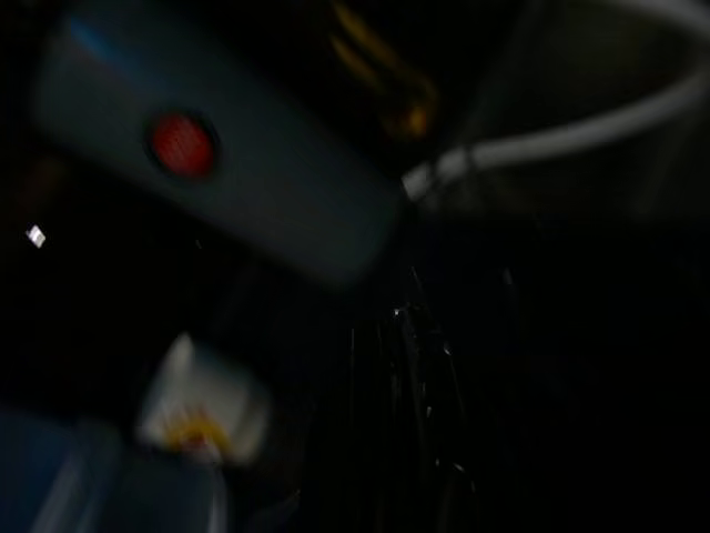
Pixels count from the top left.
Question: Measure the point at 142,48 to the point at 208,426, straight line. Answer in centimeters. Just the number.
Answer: 26.2

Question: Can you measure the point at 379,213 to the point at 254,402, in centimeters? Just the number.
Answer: 17.4

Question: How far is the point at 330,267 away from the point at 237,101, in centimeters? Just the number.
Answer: 13.0

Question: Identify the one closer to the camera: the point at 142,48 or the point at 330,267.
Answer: point at 142,48

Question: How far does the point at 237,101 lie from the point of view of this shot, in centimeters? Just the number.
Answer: 27.7

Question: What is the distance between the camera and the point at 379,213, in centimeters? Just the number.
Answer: 34.4

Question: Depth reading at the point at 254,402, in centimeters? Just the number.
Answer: 34.4

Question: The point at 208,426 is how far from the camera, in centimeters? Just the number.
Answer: 34.2

